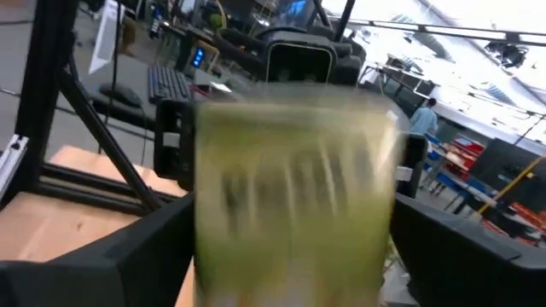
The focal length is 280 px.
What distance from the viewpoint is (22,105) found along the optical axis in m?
0.413

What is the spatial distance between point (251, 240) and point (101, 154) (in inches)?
27.07

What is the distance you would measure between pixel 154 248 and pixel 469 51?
561.6cm

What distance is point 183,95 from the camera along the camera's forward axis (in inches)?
39.38

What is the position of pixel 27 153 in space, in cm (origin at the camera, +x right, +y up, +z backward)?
(-39.3, 0.3, -44.1)

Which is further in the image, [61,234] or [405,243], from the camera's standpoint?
[61,234]

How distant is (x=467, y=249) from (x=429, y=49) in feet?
17.659

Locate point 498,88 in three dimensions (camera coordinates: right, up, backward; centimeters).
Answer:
(371.0, 108.3, -444.1)

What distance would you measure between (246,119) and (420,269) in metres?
0.072

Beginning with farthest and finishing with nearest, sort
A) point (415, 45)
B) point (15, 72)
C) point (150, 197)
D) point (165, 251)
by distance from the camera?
point (415, 45) > point (15, 72) > point (150, 197) > point (165, 251)

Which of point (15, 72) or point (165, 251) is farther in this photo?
point (15, 72)

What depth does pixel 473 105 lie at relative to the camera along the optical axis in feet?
14.966

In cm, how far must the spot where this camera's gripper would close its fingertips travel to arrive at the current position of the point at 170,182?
63.5

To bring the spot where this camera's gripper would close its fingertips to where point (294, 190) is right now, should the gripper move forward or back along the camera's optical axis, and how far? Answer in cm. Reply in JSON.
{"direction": "back", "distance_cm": 2.6}

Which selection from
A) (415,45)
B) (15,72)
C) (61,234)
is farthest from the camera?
(415,45)

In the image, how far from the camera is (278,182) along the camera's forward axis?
0.273ft

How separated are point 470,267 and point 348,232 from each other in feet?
0.103

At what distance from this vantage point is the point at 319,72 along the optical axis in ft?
0.666

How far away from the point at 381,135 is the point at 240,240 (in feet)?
0.177

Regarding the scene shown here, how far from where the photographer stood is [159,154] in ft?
0.648

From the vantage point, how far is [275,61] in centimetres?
20.0

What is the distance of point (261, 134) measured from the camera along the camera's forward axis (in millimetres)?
82

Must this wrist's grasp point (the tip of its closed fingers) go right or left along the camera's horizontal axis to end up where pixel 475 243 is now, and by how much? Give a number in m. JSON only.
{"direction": "right", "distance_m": 0.039}

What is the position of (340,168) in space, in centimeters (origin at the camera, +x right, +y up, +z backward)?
(2.1, -0.4, -8.4)

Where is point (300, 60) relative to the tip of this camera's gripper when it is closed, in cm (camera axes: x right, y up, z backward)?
(1.1, 8.6, -9.0)

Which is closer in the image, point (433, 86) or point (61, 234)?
point (61, 234)

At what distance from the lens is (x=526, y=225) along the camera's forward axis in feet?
7.509
